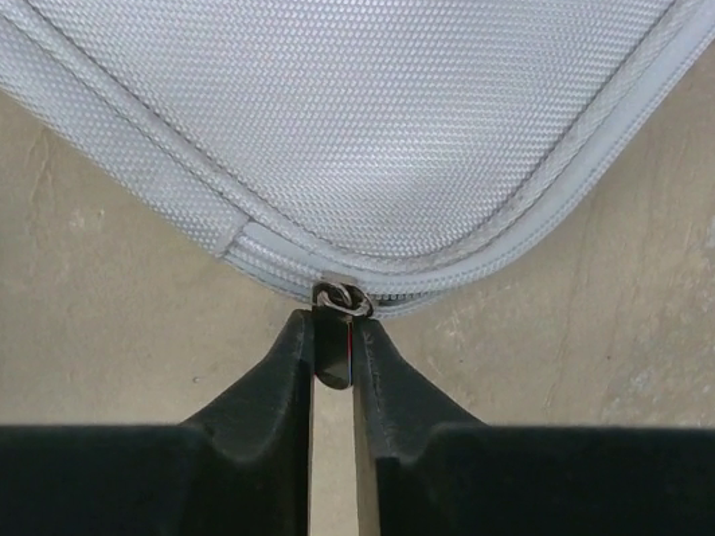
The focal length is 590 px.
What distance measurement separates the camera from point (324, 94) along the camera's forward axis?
0.404 ft

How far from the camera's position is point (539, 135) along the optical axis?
5.17 inches

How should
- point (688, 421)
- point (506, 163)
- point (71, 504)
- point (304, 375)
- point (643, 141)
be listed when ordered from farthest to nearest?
point (688, 421)
point (643, 141)
point (506, 163)
point (304, 375)
point (71, 504)

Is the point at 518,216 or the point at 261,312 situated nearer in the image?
the point at 518,216

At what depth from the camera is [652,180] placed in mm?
241

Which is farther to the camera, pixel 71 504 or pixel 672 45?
pixel 672 45

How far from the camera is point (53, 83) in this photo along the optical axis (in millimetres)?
114

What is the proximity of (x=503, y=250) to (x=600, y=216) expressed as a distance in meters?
0.125

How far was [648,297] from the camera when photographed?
0.813 ft

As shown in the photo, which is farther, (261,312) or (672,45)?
(261,312)

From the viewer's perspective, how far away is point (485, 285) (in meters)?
0.232

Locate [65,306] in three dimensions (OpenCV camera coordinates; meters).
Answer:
(-0.103, 0.014, 0.201)

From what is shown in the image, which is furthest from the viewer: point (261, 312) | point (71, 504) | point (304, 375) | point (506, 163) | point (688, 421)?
point (688, 421)

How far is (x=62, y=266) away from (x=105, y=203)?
27 mm

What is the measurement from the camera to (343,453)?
23.0 centimetres

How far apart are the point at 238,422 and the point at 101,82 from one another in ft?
0.253

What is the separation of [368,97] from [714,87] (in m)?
0.189

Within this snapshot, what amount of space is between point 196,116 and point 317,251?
0.126ft

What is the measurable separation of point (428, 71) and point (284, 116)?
3.2 cm

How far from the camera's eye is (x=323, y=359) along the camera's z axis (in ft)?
0.442

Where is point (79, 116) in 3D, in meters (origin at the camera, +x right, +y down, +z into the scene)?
(-0.056, -0.031, 0.116)

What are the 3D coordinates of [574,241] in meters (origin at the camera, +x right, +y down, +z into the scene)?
(0.087, -0.011, 0.237)

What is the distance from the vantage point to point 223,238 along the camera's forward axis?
0.409ft
